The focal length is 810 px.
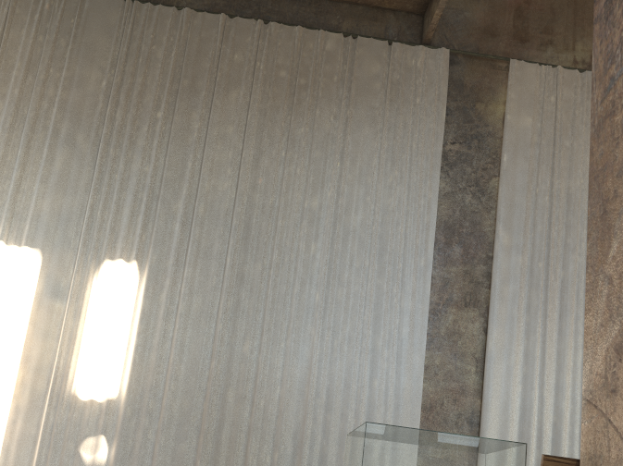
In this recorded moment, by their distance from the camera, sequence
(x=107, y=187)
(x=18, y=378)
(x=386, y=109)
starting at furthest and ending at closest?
(x=386, y=109), (x=107, y=187), (x=18, y=378)

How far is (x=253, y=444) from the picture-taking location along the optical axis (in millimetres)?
10907

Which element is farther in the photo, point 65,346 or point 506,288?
point 506,288

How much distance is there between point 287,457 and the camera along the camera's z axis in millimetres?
10952

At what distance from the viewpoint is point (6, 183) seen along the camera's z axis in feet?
39.0

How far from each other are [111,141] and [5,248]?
2.21 metres

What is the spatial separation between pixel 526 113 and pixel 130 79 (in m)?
6.17

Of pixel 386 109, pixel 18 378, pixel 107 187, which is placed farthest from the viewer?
pixel 386 109

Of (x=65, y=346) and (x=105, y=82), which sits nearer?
(x=65, y=346)

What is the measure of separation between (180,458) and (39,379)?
2.22m

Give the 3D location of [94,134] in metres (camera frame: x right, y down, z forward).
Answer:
(-3.23, -1.46, 12.23)

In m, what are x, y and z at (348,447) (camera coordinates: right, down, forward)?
(1.72, 9.94, 36.93)

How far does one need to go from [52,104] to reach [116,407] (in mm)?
4709

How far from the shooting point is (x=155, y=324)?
11.4 metres

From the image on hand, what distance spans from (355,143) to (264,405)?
4254mm

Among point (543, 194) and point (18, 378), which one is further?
point (543, 194)

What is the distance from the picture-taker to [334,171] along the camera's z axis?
12392mm

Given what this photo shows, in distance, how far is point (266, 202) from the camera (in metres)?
12.2

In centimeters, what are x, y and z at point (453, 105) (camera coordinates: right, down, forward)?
(224, -200, 1323)

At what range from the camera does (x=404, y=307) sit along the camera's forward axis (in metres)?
11.8

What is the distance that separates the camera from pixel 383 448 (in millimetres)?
59419

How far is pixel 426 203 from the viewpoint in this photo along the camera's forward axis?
12428 mm

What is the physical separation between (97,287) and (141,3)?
468 cm
